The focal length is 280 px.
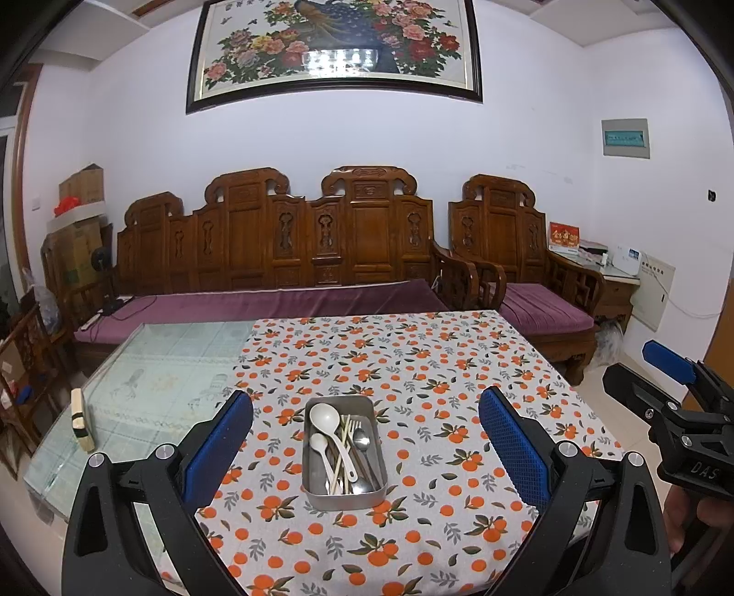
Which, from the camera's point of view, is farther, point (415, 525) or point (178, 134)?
point (178, 134)

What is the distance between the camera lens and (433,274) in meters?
1.507

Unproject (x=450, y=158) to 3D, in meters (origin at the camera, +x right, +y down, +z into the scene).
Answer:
(0.487, -0.895, 1.418)

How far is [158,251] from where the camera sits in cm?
140.6

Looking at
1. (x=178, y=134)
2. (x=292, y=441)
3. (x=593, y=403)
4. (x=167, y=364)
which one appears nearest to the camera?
(x=292, y=441)

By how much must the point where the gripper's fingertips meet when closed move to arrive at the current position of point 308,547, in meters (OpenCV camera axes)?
(-0.080, 0.290, 0.151)

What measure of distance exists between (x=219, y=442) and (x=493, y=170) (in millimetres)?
1838

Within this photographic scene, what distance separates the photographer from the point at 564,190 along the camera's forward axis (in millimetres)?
1474

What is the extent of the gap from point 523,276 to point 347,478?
1648mm

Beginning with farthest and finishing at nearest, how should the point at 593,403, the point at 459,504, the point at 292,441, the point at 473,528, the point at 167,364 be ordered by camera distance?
the point at 593,403
the point at 167,364
the point at 292,441
the point at 459,504
the point at 473,528

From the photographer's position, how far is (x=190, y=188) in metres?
1.359

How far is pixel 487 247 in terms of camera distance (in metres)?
1.553

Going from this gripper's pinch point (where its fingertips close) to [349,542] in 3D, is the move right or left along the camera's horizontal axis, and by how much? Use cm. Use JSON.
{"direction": "left", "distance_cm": 2.3}

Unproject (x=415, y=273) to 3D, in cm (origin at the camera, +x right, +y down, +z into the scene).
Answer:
(27.2, -21.2, 154.5)

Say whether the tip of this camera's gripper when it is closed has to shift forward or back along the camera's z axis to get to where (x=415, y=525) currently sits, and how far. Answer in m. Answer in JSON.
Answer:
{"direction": "forward", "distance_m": 0.186}

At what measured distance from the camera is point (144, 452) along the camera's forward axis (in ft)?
1.257

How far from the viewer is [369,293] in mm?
1399

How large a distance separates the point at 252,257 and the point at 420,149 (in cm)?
113.3

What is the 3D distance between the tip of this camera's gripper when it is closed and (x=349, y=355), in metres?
0.601

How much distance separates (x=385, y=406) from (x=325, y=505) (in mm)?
256

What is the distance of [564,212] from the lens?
1.523 metres

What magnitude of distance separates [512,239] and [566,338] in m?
0.736

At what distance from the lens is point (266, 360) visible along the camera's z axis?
69.6 cm

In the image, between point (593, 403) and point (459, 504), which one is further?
point (593, 403)

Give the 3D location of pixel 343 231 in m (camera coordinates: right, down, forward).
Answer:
(-0.123, -0.438, 1.486)

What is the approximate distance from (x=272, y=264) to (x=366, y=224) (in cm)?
56.3

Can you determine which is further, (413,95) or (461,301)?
(413,95)
